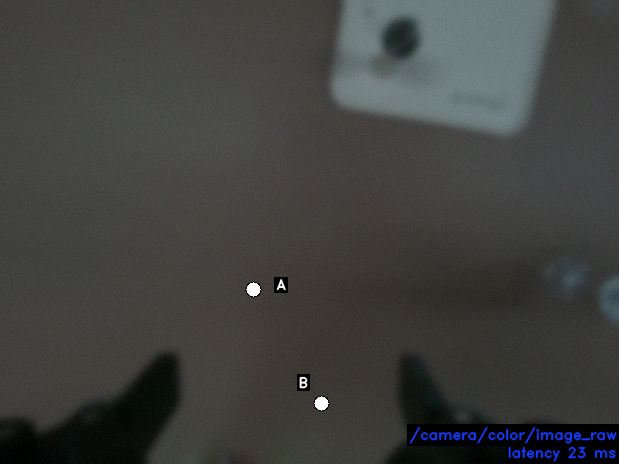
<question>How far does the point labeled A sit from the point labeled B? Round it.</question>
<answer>24 cm</answer>
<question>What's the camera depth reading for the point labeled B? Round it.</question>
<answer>66 cm</answer>
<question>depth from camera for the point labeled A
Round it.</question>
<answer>62 cm</answer>
